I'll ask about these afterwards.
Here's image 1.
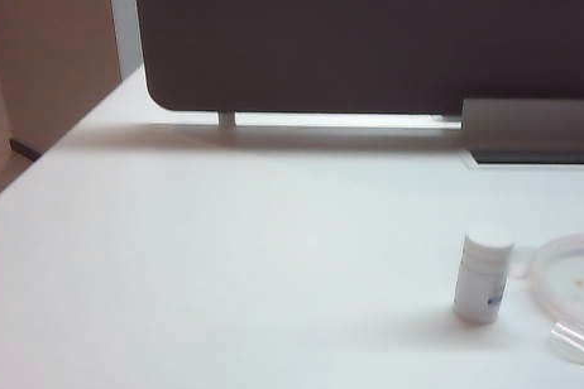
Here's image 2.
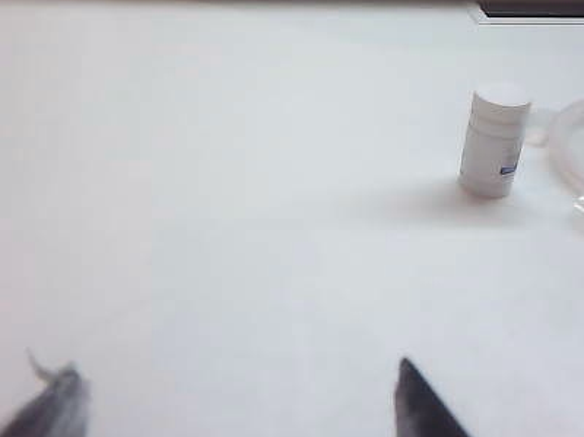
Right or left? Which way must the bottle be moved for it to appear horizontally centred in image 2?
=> left
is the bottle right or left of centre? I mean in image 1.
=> right
